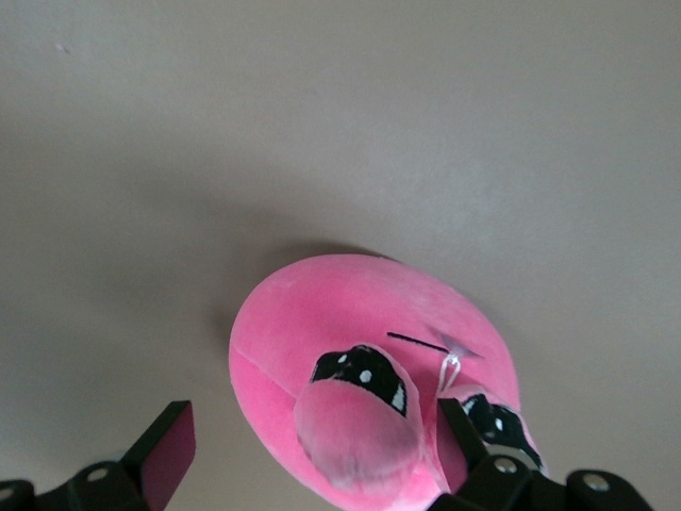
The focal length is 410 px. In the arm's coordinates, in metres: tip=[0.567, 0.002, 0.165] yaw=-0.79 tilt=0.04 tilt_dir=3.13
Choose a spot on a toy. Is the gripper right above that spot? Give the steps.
Toy: at (327, 401)
Where the gripper would land: (315, 407)
Offset right in the picture ≈ 0.006 m
Offset up in the picture ≈ 0.010 m
Picture right, in the arm's axes = (cos(yaw), sin(yaw)) = (cos(-0.79), sin(-0.79)) = (0.704, -0.710)
Picture up, in the arm's axes = (-sin(yaw), cos(yaw)) = (0.710, 0.704)
Move = offset right × picture right + offset up × picture up = 0.006 × (0.704, -0.710) + 0.010 × (0.710, 0.704) = (0.011, 0.003) m
Target = tip + move = (0.567, 0.002) + (0.011, 0.003) = (0.578, 0.005) m
Length of the move = √(0.011² + 0.003²) = 0.011 m
Lined up (within 0.02 m)? 0.011 < 0.02, so yes
